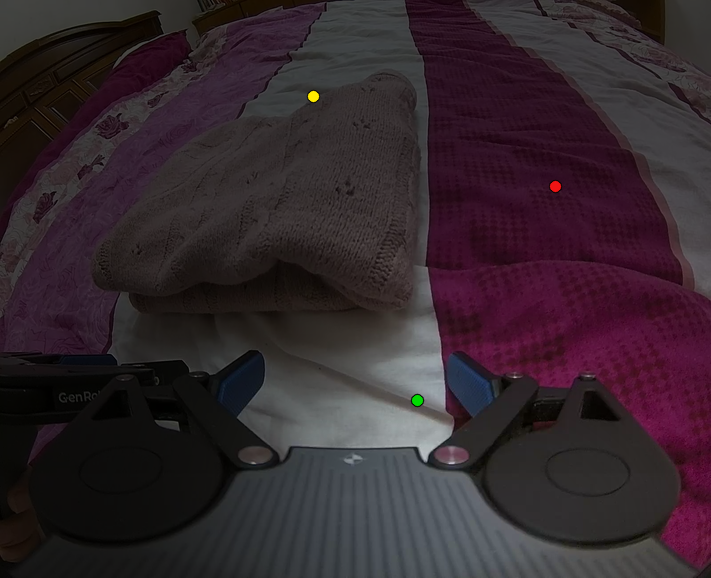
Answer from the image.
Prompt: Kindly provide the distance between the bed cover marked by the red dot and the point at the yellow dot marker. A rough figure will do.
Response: 352 mm

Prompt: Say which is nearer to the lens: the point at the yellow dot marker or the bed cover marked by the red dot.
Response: The bed cover marked by the red dot

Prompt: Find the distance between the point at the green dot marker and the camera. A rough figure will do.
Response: 152 mm

